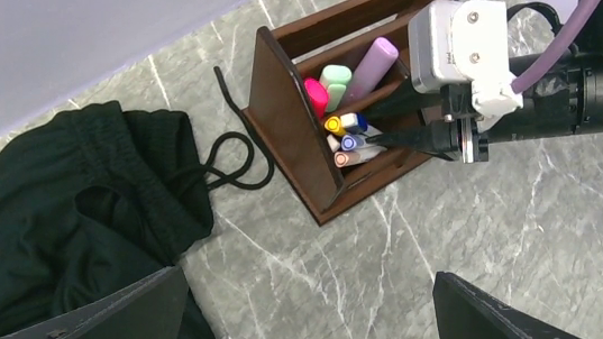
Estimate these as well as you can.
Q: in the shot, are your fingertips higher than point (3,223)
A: No.
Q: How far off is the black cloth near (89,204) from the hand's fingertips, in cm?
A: The gap is 25.9 centimetres.
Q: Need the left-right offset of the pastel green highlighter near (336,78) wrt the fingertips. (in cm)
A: 1.1 centimetres right, roughly.
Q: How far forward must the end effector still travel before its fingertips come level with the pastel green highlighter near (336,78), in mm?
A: It's 228 millimetres.
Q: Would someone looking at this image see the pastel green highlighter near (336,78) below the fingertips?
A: No.
